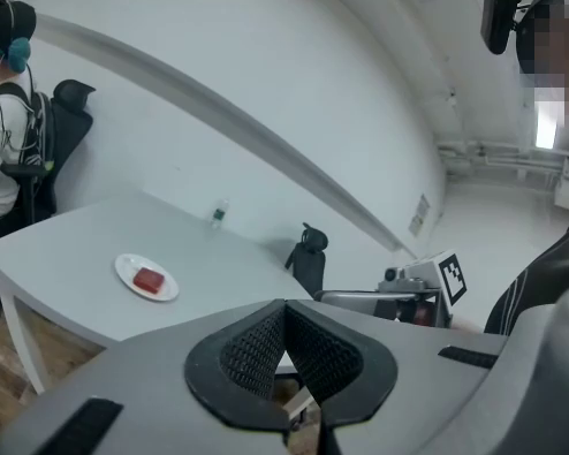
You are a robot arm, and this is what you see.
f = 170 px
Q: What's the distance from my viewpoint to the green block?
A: The camera can't see the green block from here.
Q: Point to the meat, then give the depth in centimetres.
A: (150, 280), 31.1 cm
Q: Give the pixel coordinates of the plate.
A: (127, 264)
